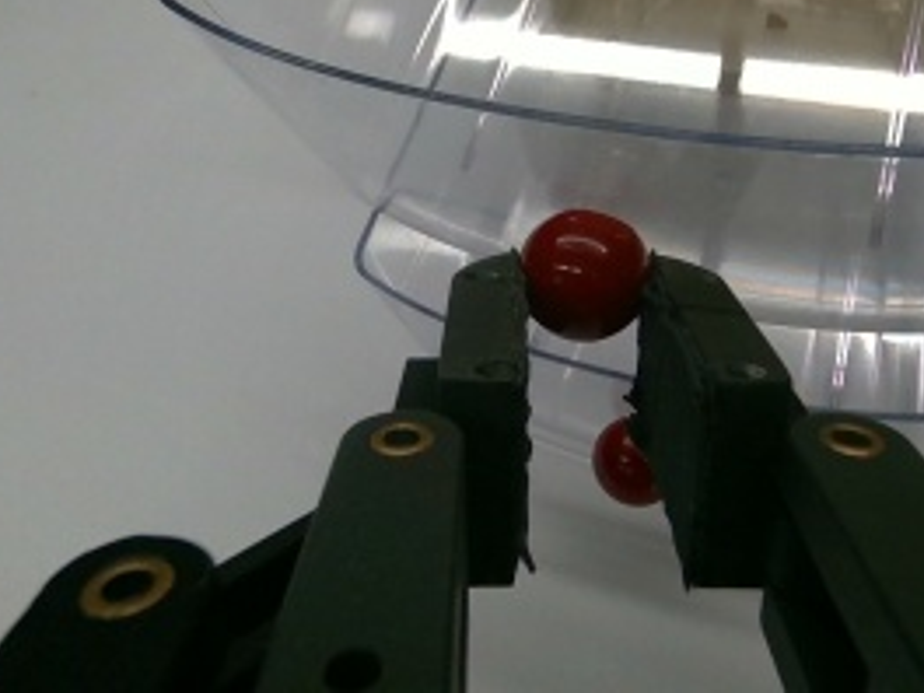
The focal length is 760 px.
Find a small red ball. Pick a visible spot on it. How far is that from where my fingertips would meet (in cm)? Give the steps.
Where the fingertips would meet: pixel (580, 316), depth: about 11.2 cm
Small red ball: pixel (586, 257), depth: about 10.7 cm
Forward = object depth - fingertip depth = 10.7 - 11.2 = -0.5 cm
Right of the fingertips: about 0.0 cm
Down from the fingertips: about -0.9 cm
Straight-line distance = sqrt(forward^2 + right^2 + down^2) = sqrt((-0.5)^2 + 0.0^2 + (-0.9)^2) = 1.0 cm
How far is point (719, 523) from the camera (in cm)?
7.8
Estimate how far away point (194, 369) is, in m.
0.220
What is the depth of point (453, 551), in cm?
5.7
